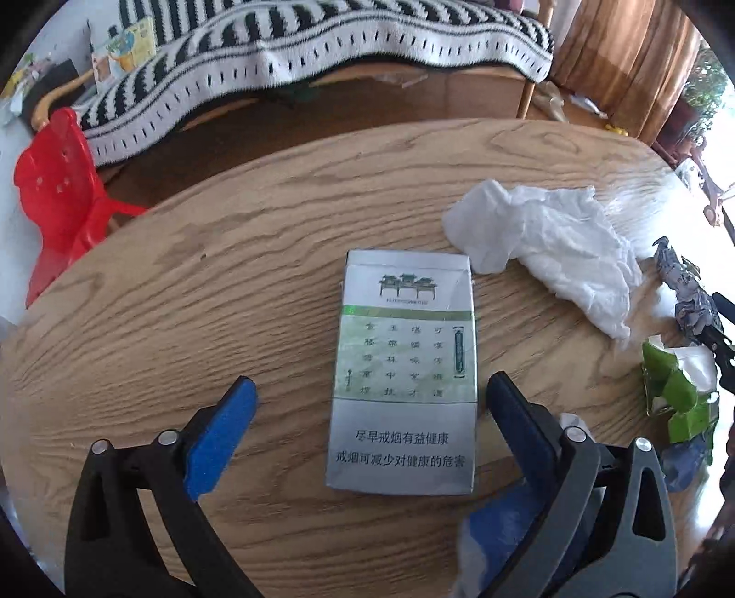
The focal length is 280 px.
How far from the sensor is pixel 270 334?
125 millimetres

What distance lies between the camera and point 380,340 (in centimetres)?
10.3

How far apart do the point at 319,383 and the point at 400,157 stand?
0.14 metres

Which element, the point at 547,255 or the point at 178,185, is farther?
the point at 178,185

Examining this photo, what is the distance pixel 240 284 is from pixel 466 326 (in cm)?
11.0

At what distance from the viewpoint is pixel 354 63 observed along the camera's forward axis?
51.0 cm

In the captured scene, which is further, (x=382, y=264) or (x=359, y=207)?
(x=359, y=207)

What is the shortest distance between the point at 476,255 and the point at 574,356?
76mm

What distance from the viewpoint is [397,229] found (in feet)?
0.48

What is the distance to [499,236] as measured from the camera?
12.0cm

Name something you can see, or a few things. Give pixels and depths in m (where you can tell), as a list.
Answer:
- wooden table (193, 295): 0.132 m
- flat cigarette pack (404, 373): 0.098 m
- torn green carton (680, 391)
- crumpled white tissue (547, 244): 0.115 m

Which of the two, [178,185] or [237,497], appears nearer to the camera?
[237,497]

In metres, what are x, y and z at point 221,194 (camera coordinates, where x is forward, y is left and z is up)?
(0.160, 0.098, 0.068)

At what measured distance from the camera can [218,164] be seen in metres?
0.84

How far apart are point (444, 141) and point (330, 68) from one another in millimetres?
568

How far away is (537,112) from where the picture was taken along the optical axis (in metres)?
1.02

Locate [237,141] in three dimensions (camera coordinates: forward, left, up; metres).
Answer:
(0.876, 0.501, 0.598)

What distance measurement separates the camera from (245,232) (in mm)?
147
